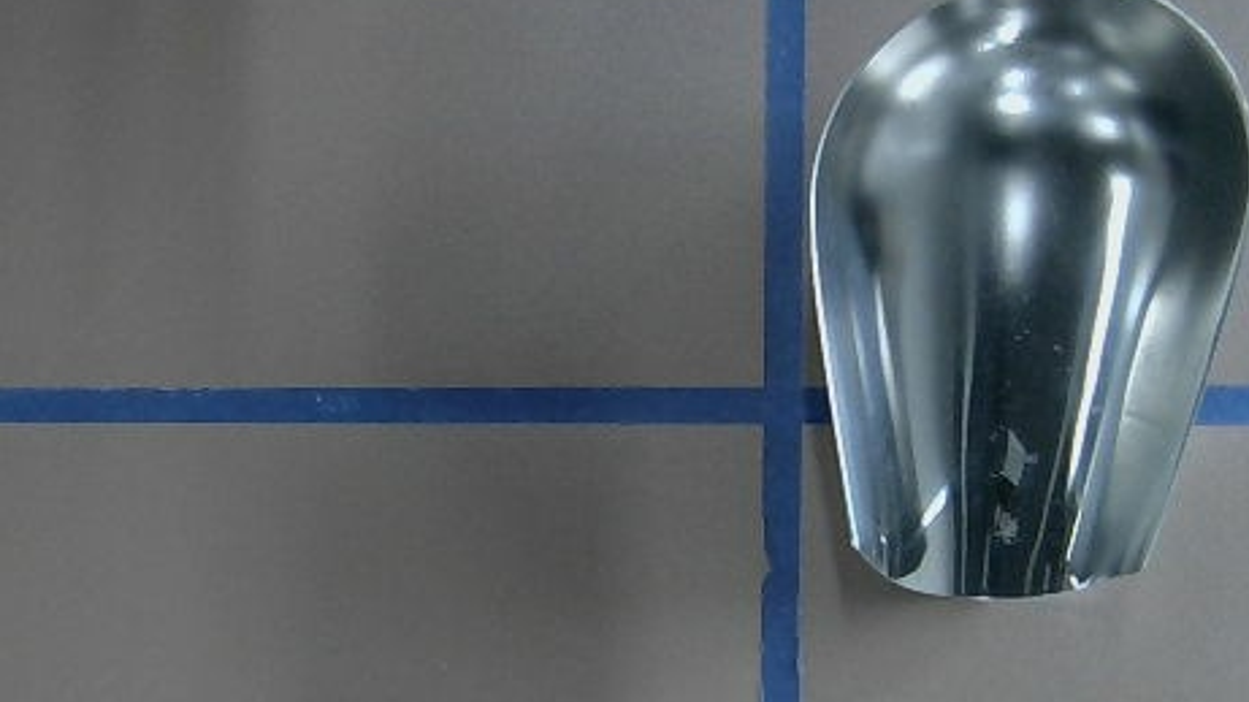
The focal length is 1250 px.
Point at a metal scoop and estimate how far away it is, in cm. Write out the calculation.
Position in the image: (1028, 280)
Edges: (813, 161), (1243, 232)
Apparent span = sqrt((1243 - 813)^2 + (232 - 161)^2) = 436 px
True span: about 9.8 cm
Distance from the camera = focal length * true span / apparent span = 1250 * 9.8 / 436 = 28.1 cm
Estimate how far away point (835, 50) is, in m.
0.336
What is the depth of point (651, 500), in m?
0.338
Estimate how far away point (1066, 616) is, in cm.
32.2
